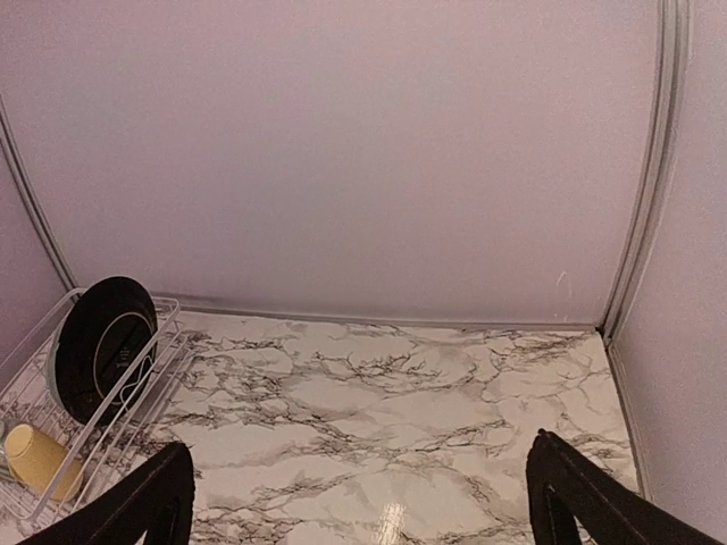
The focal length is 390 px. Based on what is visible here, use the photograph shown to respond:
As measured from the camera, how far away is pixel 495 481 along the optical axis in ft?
1.29

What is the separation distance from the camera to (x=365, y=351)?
60.4 cm

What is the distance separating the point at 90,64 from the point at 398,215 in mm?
582

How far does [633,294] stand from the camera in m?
0.50

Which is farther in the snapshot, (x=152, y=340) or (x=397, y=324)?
(x=397, y=324)

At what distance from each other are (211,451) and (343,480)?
0.19 metres

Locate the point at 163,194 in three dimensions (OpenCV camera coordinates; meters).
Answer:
(-0.334, -0.131, 0.623)

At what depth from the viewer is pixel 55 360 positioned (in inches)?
14.52

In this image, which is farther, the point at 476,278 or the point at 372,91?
the point at 476,278

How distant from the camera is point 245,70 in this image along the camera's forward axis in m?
0.47

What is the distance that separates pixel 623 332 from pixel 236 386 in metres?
0.63

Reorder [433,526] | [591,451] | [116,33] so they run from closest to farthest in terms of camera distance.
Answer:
1. [433,526]
2. [591,451]
3. [116,33]

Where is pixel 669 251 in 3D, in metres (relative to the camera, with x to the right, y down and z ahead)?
(0.419, -0.024, 0.402)

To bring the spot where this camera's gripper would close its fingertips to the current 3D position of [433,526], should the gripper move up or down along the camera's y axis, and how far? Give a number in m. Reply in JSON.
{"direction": "down", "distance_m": 0.232}

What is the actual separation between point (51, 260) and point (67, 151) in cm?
33.0

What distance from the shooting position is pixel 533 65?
395 mm

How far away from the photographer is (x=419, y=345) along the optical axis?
59.9 cm

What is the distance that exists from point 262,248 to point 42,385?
21.39 inches

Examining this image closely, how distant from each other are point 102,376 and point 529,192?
2.053 ft

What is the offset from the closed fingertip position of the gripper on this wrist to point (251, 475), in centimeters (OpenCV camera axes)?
(-13.1, 21.0, 34.7)

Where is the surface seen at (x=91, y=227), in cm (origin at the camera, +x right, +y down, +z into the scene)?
(-56.7, -9.0, 71.4)

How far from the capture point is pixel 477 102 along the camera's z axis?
440mm

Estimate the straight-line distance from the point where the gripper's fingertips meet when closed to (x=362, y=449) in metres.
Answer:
0.41

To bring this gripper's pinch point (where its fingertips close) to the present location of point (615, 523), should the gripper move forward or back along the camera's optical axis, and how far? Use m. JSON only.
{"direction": "back", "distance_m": 0.042}

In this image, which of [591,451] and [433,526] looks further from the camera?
[591,451]

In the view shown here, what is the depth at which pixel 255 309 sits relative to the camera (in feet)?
2.35

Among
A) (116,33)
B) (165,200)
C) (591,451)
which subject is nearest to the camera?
(591,451)
